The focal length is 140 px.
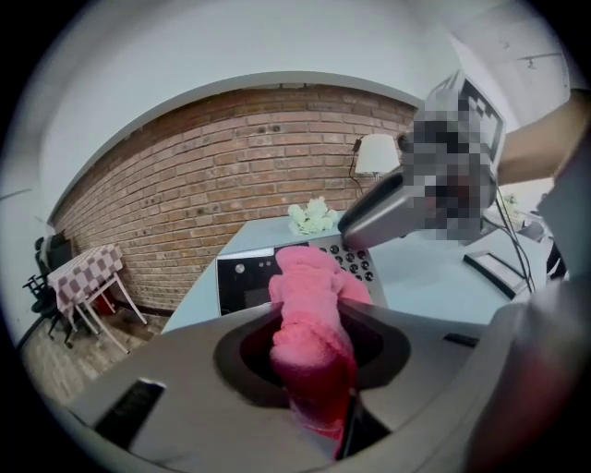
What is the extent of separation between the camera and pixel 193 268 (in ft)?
2.412

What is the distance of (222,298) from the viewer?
101 mm

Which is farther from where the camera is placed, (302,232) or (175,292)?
(175,292)

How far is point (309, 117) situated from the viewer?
1.825 ft

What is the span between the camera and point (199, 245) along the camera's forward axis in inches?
27.28

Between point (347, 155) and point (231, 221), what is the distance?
0.689 metres

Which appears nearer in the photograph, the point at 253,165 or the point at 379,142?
the point at 379,142

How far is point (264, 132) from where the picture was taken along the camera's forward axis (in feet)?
1.833

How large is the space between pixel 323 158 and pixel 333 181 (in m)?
0.126

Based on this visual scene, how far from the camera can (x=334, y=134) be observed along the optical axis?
0.595 m

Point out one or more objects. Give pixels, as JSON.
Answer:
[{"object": "bunched pink cloth", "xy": [309, 314]}]

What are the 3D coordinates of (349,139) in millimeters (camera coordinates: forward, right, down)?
(610, 249, -488)

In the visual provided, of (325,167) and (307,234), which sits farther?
(325,167)

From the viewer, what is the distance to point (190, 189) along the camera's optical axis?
59.4cm

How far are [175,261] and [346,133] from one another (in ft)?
4.087

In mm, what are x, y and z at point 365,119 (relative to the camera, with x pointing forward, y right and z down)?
(577, 343, -611)

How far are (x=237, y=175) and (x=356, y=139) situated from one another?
0.582 metres

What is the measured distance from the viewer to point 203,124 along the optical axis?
0.495m
